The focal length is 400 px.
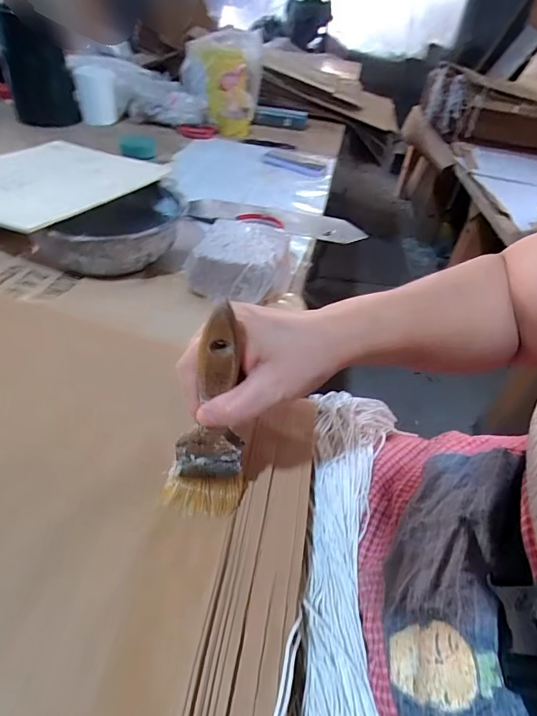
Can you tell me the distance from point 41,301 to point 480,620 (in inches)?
20.29

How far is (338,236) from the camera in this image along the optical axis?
737mm

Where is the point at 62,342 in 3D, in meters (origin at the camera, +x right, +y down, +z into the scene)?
(-0.213, -0.016, 0.417)

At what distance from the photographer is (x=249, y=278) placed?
0.502 metres

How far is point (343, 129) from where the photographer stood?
1.383 metres

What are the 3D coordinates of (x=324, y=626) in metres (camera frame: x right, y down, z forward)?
(0.042, 0.202, 0.303)

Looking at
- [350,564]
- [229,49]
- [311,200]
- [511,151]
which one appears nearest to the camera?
[350,564]

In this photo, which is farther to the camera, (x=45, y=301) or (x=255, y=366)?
(x=45, y=301)

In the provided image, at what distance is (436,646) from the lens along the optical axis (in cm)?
23.5

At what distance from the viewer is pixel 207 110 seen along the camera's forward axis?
47.31 inches

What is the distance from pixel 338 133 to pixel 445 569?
141.7 cm

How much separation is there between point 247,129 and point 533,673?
131.8cm

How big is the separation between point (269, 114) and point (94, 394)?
1187 mm

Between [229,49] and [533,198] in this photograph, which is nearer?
[229,49]

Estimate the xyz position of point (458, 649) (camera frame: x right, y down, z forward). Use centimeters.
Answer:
(10.7, 16.5, 22.7)

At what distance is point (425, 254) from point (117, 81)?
169.6cm

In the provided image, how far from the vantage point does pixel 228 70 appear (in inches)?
46.71

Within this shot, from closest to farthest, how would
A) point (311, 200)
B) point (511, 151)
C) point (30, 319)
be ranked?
point (30, 319) → point (311, 200) → point (511, 151)

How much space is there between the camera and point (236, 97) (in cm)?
122.1

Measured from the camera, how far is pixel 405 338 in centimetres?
27.6

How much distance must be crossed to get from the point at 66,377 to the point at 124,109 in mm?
1079

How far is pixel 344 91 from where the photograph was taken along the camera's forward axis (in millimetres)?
1530

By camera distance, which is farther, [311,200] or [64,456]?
[311,200]
